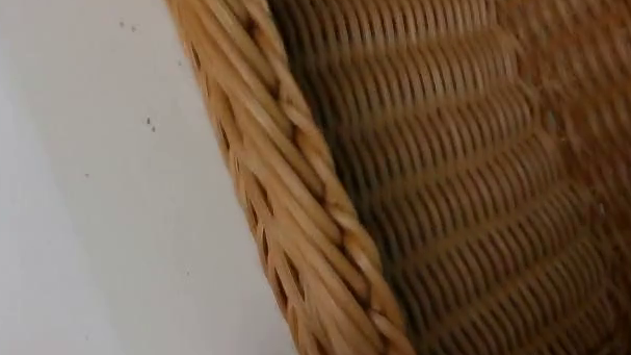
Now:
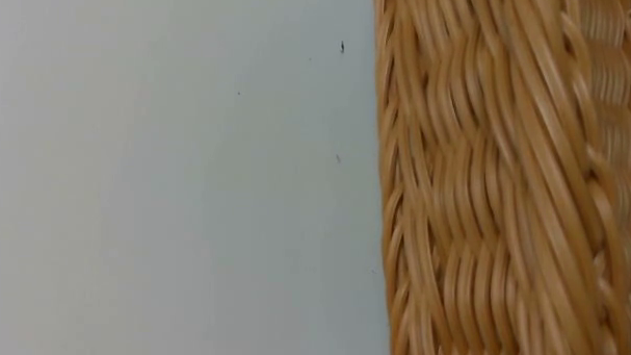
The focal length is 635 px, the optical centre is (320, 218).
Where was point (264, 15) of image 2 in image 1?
out of view
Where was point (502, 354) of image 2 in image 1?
moved
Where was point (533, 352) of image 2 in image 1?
moved
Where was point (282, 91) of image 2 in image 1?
out of view
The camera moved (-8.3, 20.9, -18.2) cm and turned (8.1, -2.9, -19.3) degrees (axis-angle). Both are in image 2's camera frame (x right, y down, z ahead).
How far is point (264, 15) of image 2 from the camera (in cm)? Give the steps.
Match in image 1: out of view, so can't triangulate
Depth by eye ≈ 30.5 cm
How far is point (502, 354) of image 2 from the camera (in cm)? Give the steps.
Match in image 1: it moved, so can't triangulate
Depth by eye ≈ 12.9 cm
